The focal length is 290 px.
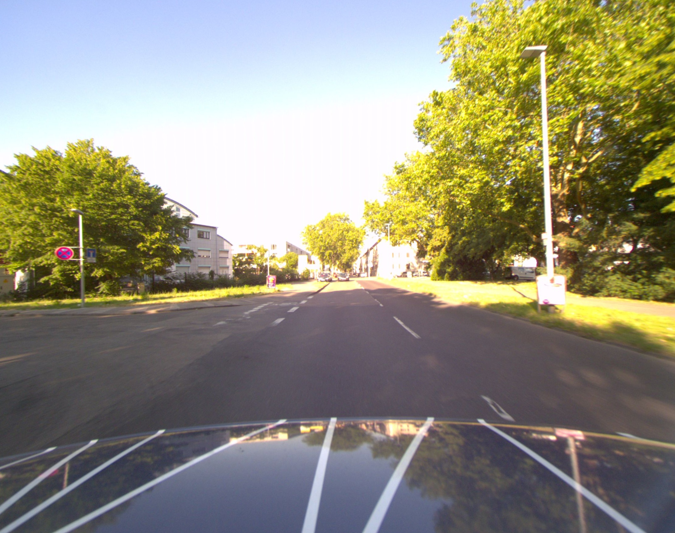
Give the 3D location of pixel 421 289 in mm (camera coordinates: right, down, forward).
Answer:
(6246, 1776, 21386)

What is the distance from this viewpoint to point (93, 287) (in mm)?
21238

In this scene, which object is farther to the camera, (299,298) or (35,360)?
(299,298)

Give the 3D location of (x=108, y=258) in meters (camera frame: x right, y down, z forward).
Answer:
(-15.39, -0.54, 19.09)

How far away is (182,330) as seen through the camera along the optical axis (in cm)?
873

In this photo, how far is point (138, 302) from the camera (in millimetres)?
15714

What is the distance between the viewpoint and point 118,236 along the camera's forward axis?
2265 cm

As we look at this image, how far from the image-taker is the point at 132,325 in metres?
9.84

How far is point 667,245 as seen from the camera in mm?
12726

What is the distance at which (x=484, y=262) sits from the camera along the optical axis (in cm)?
3467

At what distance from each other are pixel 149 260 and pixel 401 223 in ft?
93.6

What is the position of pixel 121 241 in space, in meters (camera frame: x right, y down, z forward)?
(-18.08, -2.04, 23.88)

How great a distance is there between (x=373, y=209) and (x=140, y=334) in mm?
42016

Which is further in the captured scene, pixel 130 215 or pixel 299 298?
pixel 130 215

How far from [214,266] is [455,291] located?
1827 inches

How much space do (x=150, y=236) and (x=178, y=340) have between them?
53.3 feet

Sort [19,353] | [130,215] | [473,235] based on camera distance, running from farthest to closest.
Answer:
[473,235], [130,215], [19,353]

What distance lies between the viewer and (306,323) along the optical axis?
362 inches

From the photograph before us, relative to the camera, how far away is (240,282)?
32.3m

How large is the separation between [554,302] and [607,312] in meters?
2.42

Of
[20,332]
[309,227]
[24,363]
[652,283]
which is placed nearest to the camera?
[24,363]

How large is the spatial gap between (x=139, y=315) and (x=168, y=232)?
11674 millimetres

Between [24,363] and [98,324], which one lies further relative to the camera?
[98,324]
